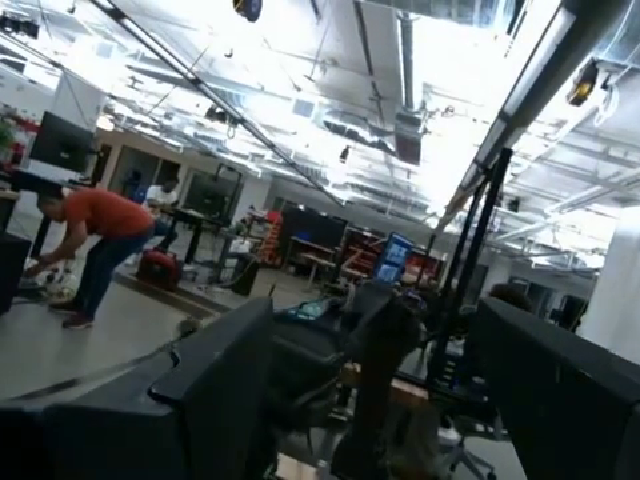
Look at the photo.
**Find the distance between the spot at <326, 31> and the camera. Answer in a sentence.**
I'd estimate 3.96 meters.

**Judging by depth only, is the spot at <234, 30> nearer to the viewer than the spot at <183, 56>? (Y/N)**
Y

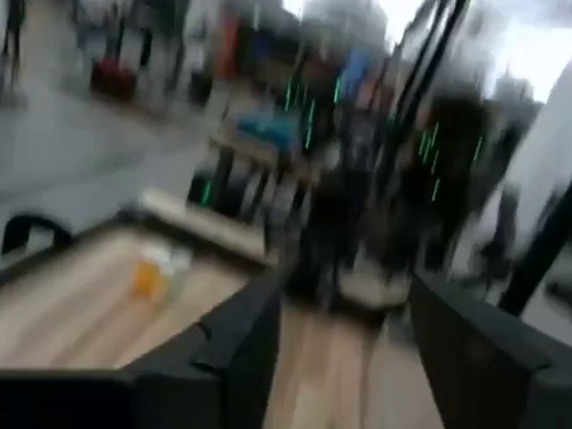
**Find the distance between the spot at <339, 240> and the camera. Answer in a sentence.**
I'd estimate 0.72 meters.

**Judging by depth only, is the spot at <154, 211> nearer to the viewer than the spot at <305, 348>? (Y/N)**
N

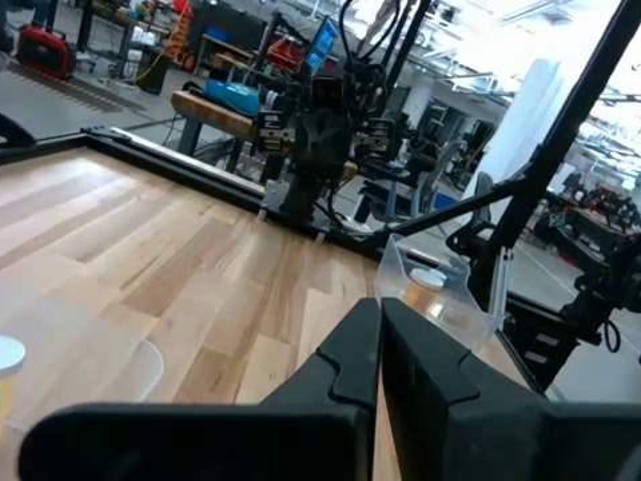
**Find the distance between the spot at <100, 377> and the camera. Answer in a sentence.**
I'd estimate 0.32 meters.

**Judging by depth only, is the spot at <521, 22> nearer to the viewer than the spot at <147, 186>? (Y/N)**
N

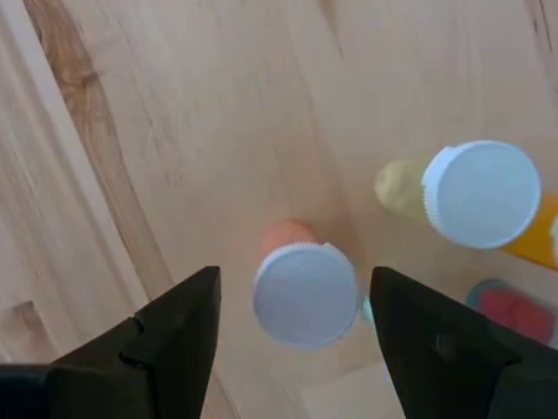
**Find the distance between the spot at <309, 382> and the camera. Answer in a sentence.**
I'd estimate 0.17 meters.

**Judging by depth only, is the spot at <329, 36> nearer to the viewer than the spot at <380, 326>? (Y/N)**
N

